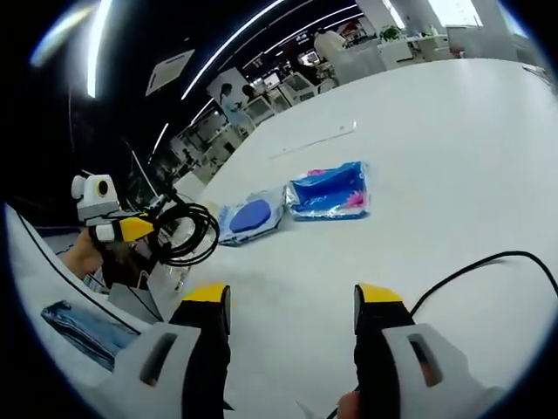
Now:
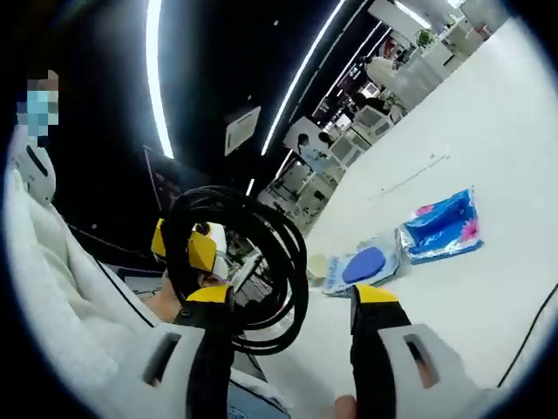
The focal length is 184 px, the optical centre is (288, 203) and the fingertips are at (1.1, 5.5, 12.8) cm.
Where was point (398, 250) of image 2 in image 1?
[281, 205]
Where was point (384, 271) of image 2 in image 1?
[267, 224]
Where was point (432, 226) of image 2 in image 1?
[319, 188]
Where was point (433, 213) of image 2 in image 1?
[322, 176]
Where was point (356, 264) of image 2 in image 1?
[243, 215]
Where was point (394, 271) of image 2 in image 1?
[276, 225]
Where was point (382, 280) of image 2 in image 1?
[264, 232]
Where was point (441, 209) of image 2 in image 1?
[330, 175]
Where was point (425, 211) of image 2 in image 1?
[317, 174]
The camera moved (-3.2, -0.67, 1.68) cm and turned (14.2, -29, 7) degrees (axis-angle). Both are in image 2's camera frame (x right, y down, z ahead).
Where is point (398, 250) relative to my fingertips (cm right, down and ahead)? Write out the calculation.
Match in image 1: (281, 205)
Lens distortion: too large to triangulate
Depth by eye ~ 24.9 cm
Right of the camera ~ 17.7 cm
Down from the camera ~ 7.5 cm
From the fingertips = (right, down, depth) - fingertips = (17.7, 7.5, 24.9) - (1.1, 5.5, 12.8) = (16.6, 2.0, 12.1) cm
Between the fingers? no
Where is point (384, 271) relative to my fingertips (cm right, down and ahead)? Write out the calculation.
Match in image 1: (267, 224)
Lens distortion: too large to triangulate
Depth by eye ~ 26.3 cm
Right of the camera ~ 16.2 cm
Down from the camera ~ 11.4 cm
From the fingertips = (right, down, depth) - fingertips = (16.2, 11.4, 26.3) - (1.1, 5.5, 12.8) = (15.1, 5.9, 13.5) cm
Between the fingers? no
